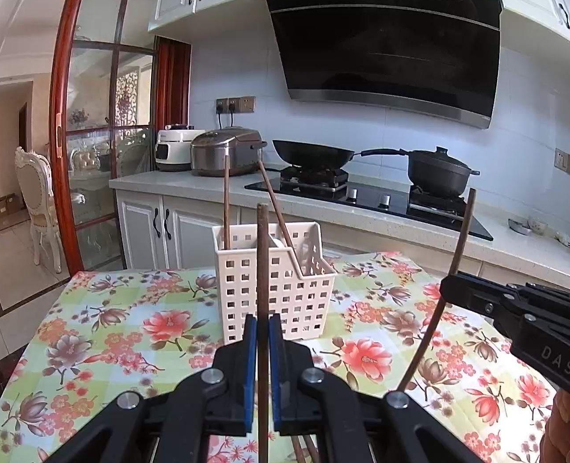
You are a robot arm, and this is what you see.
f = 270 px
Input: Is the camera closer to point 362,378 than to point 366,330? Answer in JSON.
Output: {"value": true}
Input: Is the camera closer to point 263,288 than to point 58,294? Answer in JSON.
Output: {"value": true}
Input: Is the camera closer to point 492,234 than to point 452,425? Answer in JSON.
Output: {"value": false}
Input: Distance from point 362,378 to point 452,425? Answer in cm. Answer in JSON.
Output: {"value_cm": 14.0}
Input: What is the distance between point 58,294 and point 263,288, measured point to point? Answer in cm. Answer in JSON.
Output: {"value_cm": 215.3}
